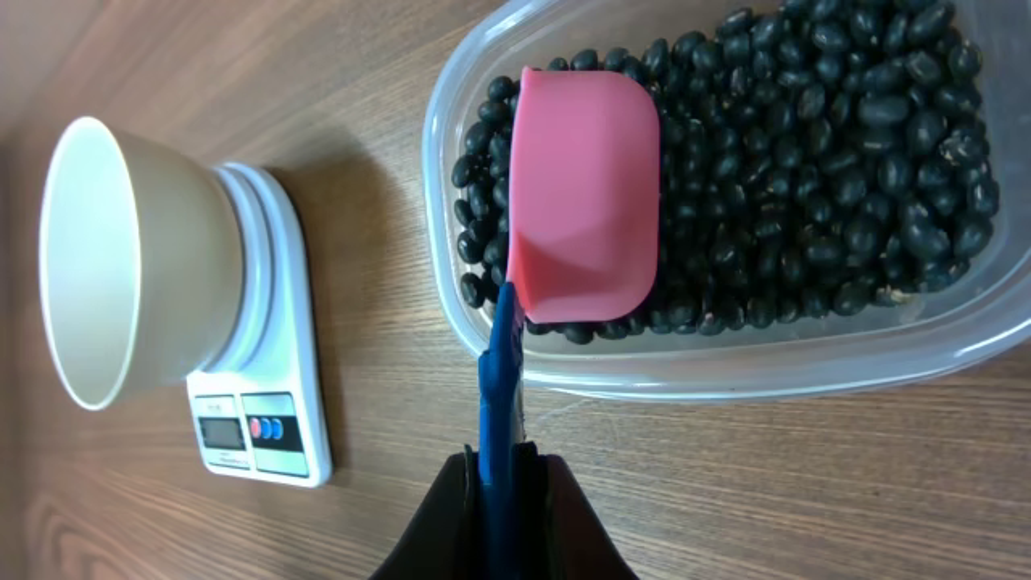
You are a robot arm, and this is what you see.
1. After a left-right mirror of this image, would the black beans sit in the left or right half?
Left
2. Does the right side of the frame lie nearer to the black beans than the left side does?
Yes
